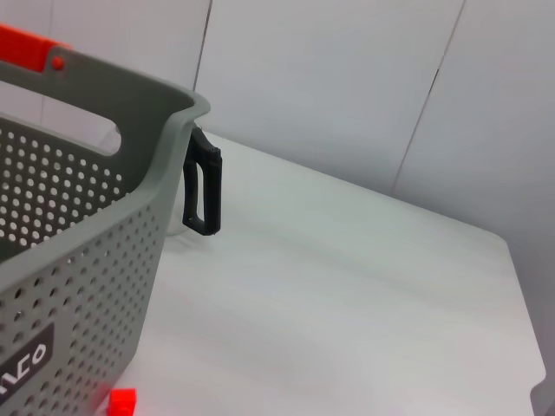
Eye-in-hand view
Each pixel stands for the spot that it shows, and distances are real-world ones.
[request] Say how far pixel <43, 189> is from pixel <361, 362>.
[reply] About 30 cm.
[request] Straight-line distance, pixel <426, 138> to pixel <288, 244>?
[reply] Close to 39 cm.
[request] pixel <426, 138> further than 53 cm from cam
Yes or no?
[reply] Yes.
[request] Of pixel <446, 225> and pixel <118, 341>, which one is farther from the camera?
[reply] Pixel <446, 225> is more distant.
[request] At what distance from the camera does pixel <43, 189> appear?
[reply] 40 cm.
